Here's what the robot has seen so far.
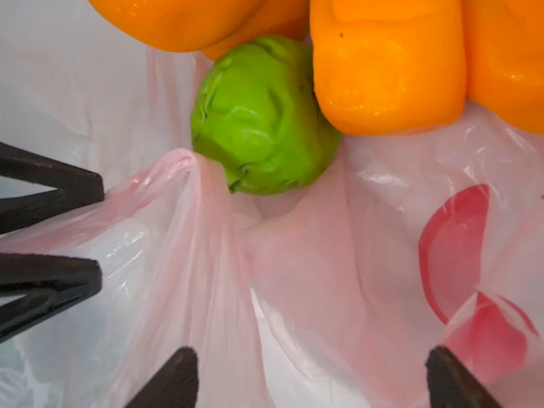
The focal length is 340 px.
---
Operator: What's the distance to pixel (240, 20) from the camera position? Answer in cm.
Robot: 13.1 centimetres.
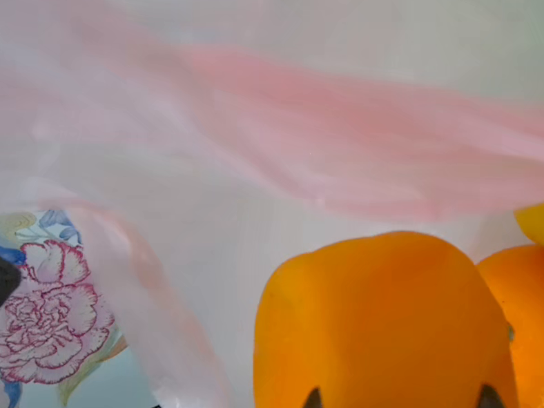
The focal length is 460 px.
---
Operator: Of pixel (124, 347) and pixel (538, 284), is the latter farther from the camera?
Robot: No.
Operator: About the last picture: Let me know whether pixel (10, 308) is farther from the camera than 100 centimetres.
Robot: No.
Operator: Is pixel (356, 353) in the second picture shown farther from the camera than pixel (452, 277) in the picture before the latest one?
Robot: No.
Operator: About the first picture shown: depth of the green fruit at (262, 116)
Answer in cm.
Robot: 13.0 centimetres.
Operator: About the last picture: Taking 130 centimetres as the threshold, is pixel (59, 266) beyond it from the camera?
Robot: No.
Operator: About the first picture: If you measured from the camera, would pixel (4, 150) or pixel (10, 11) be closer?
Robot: Pixel (4, 150).
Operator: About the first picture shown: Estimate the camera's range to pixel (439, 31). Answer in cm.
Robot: 9.4 centimetres.
